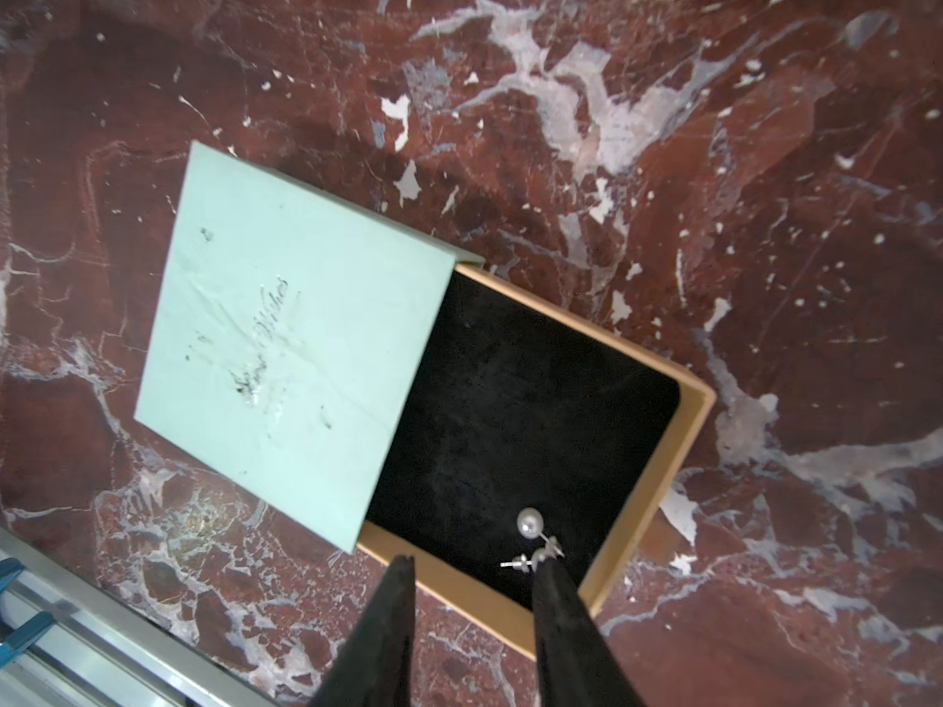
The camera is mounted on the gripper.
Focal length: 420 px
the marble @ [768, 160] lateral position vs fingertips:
Right: 8 cm.
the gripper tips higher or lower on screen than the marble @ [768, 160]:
Lower.
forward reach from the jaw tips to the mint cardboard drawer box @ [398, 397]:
4 cm.
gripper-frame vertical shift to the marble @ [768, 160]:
Up: 8 cm.
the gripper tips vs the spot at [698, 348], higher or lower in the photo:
Lower.
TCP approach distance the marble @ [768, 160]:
7 cm.
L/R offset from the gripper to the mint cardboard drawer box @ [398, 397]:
Left: 2 cm.
